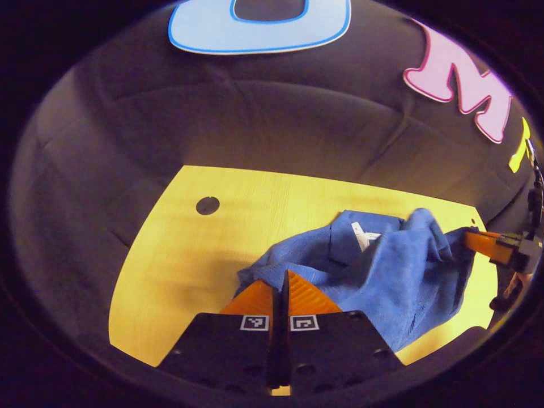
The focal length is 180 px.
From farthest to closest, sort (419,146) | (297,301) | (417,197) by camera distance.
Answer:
(417,197) → (419,146) → (297,301)

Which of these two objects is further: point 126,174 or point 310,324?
point 126,174

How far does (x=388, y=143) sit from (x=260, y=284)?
12.73 inches

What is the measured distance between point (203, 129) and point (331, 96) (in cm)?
24.4

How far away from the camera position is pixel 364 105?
0.208m

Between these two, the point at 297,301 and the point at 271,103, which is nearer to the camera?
the point at 297,301

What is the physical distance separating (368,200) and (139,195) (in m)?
0.671

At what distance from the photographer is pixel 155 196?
0.526 metres

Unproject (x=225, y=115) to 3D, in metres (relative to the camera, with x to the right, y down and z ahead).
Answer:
(-0.084, -0.176, 0.278)

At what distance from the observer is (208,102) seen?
0.251 meters

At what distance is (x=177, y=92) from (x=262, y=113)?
0.527ft

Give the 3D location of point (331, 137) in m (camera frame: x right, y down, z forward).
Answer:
(0.104, -0.134, 0.289)

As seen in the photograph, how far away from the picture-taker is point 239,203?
0.394m

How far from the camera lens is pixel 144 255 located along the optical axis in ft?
1.025

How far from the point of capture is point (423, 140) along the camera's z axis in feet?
0.737

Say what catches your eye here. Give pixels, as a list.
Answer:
- blue knitted garment (393, 277)
- yellow wooden table (188, 255)

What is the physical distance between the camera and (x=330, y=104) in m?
0.224

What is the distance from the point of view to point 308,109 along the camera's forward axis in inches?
9.53
